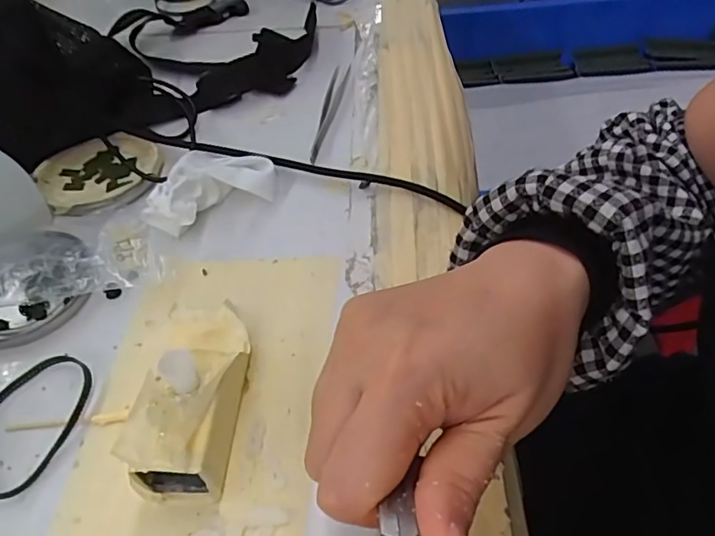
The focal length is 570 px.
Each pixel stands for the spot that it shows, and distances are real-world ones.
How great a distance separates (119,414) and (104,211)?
146 mm

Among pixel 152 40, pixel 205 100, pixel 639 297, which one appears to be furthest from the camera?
pixel 152 40

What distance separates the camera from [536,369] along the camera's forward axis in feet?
0.60

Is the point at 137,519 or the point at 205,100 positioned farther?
the point at 205,100

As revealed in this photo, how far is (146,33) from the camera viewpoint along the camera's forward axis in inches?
20.84

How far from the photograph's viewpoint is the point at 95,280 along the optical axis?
318 mm

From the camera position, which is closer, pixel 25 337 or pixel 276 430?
pixel 276 430

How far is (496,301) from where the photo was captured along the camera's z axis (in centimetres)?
19.1

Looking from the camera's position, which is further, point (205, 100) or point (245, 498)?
point (205, 100)

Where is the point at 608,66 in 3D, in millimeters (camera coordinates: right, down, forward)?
(335, -270, 740)

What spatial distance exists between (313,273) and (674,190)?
0.20 m

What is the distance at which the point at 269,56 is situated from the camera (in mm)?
466

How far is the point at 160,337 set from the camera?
271 mm

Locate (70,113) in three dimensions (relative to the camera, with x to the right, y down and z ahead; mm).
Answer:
(-197, -107, 400)

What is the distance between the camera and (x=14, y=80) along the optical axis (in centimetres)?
38.0

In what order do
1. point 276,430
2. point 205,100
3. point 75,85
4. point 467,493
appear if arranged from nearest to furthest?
point 467,493 → point 276,430 → point 75,85 → point 205,100

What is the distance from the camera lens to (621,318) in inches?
8.86

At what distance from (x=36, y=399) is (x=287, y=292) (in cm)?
13.5

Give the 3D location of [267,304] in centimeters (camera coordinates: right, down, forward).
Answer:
(-5.0, 2.0, 32.0)

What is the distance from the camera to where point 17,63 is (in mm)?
378

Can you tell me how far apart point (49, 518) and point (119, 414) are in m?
0.05

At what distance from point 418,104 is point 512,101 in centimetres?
32.5

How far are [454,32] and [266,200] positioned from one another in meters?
0.49
